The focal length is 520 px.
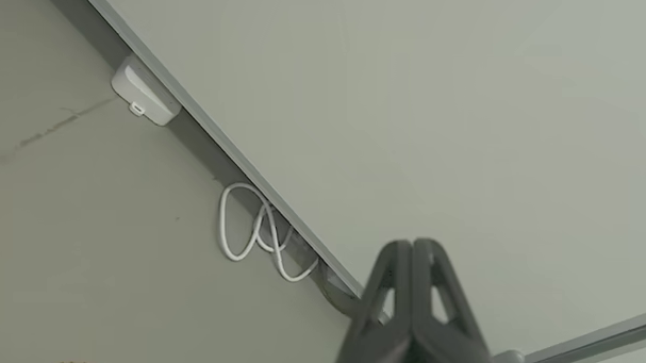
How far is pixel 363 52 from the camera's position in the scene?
2.276ft

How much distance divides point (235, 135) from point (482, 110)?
36.3 cm

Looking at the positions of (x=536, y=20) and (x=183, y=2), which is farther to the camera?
(x=183, y=2)

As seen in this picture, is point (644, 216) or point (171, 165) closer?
point (644, 216)

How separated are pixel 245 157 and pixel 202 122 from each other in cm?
7.6

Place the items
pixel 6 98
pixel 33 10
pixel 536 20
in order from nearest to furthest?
pixel 536 20 < pixel 6 98 < pixel 33 10

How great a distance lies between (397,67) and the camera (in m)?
0.690

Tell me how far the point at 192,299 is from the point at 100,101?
29.6cm

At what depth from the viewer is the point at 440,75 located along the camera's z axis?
67.8 cm

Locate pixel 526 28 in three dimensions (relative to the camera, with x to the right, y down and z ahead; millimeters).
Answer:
(249, -191, 619)

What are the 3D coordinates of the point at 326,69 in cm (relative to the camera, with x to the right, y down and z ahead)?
(0.8, -14.9, 72.0)

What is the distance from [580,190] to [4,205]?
0.703m

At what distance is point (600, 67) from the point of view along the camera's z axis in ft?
2.013

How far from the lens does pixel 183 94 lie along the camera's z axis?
801mm

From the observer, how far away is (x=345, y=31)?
688 millimetres

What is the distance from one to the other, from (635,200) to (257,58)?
1.864 ft

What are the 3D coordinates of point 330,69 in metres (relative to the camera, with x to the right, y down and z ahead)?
(0.013, -0.149, 0.719)

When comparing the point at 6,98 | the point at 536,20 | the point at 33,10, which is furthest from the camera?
the point at 33,10

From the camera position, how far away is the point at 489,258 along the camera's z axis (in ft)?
2.612

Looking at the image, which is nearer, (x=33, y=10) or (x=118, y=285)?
(x=118, y=285)

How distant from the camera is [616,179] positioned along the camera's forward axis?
675 mm

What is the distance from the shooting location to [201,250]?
780 mm

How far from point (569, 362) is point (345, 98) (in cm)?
61.9
